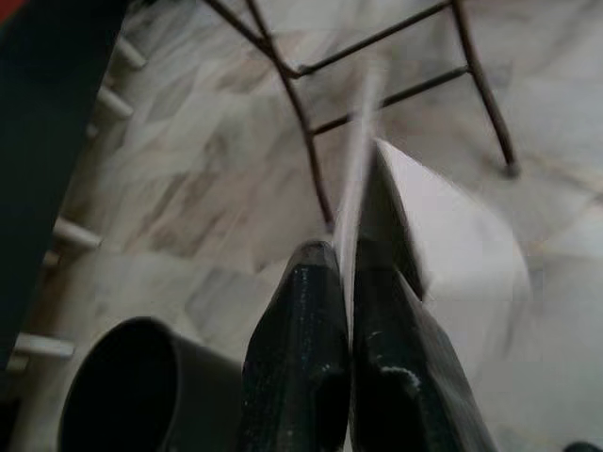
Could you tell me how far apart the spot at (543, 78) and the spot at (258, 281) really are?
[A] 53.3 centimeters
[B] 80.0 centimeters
B
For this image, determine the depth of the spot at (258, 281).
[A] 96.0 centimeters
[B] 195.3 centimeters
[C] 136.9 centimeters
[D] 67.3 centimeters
A
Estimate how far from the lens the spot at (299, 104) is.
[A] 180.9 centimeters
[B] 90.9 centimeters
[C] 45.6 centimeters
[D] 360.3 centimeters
B
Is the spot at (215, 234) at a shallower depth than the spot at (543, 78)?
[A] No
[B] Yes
A
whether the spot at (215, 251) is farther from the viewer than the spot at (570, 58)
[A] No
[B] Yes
B
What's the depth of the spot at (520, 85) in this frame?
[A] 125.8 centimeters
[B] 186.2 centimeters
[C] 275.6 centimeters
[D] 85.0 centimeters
D
